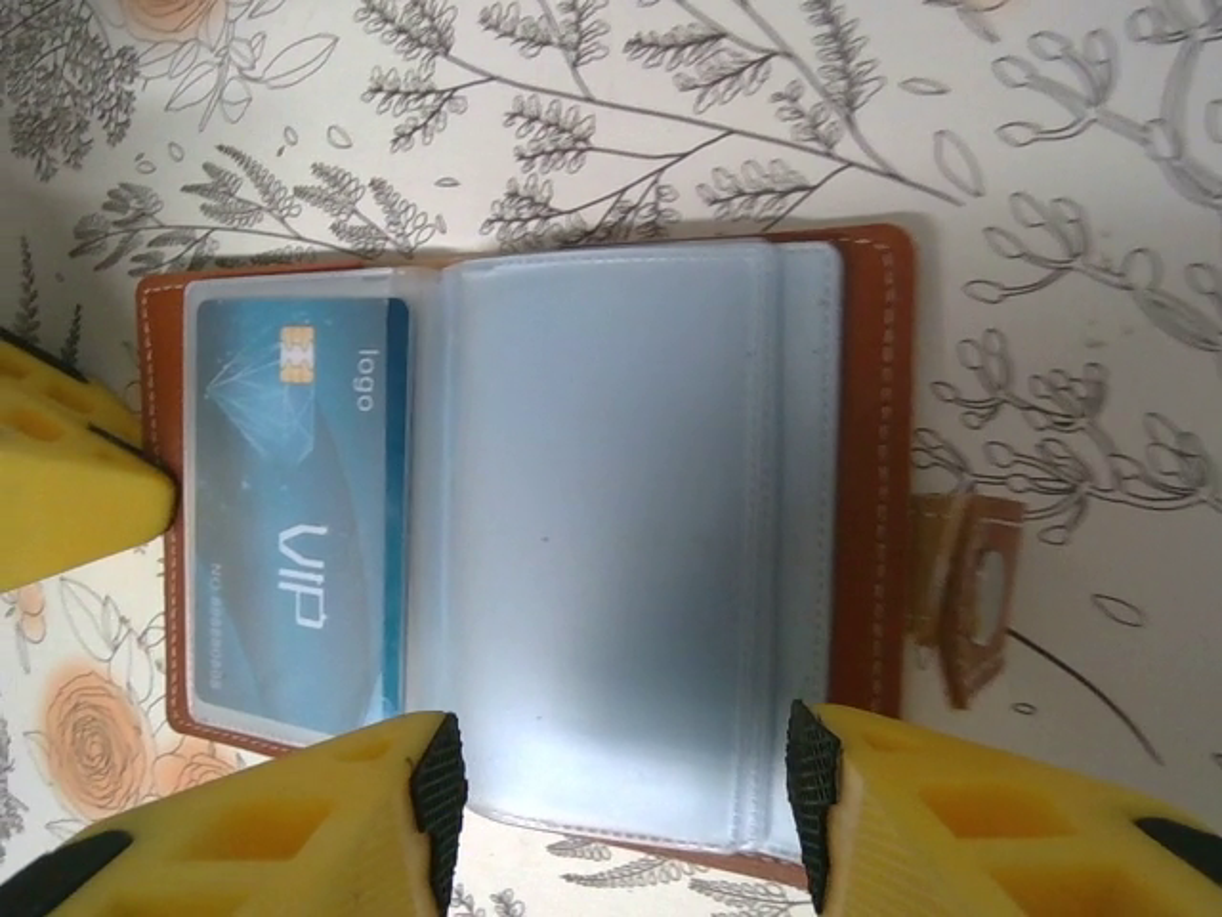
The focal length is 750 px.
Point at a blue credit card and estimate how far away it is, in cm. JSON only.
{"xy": [302, 381], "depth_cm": 14.4}
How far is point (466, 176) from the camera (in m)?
0.143
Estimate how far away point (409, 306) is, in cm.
13.7
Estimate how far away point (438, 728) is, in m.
0.083
